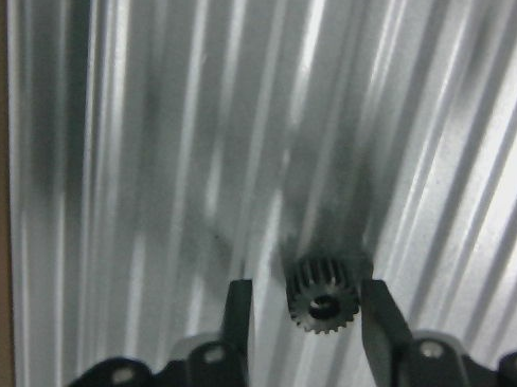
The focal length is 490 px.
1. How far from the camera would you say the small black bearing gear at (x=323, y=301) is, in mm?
149 mm from the camera.
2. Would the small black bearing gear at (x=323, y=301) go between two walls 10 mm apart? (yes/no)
no
